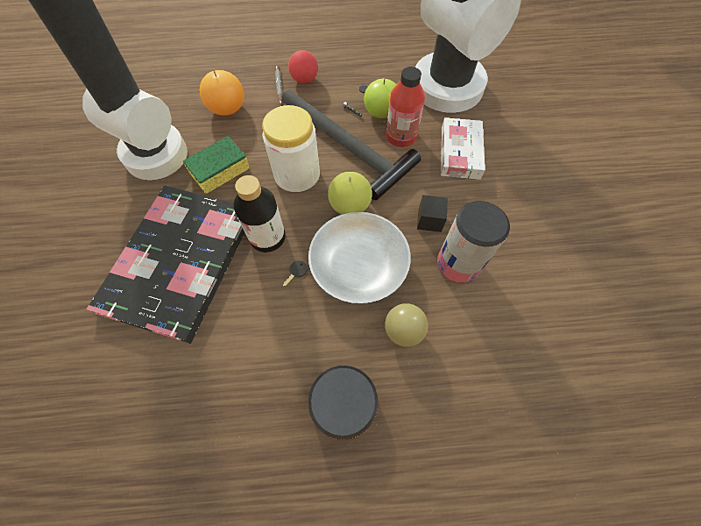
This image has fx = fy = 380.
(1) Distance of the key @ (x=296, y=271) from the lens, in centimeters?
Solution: Approx. 56.7 centimetres
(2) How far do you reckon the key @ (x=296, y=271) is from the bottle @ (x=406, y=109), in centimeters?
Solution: Approx. 30.9 centimetres
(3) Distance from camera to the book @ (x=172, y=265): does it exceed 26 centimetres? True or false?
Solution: True
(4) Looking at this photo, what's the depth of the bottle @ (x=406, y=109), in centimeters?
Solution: Approx. 60.1 centimetres
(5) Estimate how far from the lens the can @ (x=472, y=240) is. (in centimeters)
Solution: Approx. 45.7 centimetres
